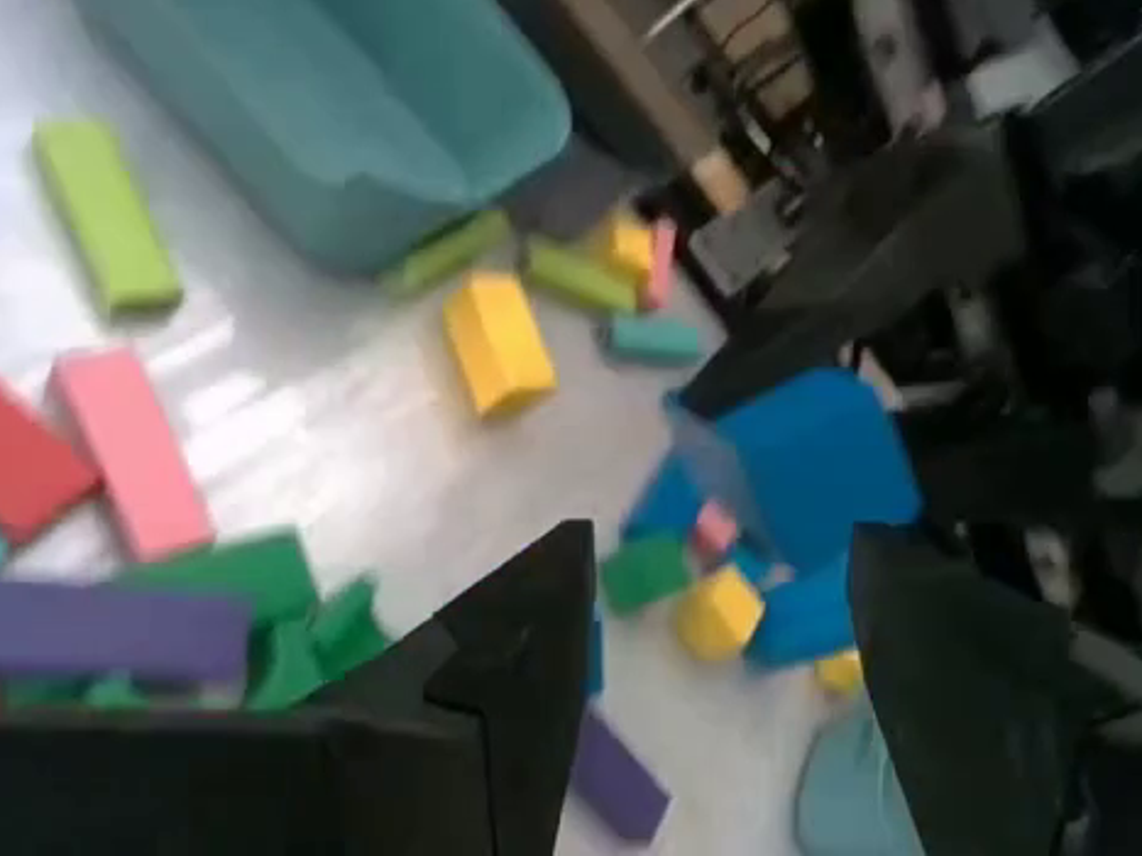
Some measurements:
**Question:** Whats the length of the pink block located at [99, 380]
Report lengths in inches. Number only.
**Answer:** 2.9

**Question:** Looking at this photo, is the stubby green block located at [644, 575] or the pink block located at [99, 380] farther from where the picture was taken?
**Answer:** stubby green block

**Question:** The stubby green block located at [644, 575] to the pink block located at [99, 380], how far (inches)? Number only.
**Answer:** 9.2

